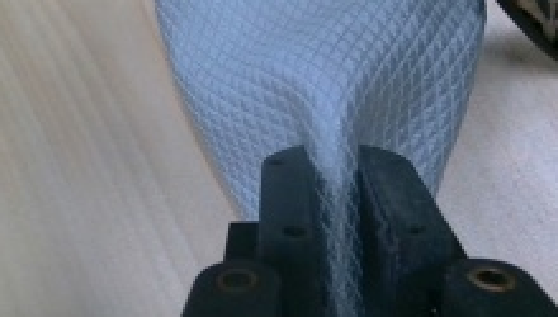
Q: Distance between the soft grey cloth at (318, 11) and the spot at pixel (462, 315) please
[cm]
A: 6.1
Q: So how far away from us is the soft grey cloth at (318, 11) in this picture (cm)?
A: 10.1
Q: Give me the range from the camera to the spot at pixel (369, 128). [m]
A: 0.094
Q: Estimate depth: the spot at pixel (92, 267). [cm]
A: 14.2
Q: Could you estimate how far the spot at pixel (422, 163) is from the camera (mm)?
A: 105
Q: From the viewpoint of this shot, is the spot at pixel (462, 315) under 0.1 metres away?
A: Yes
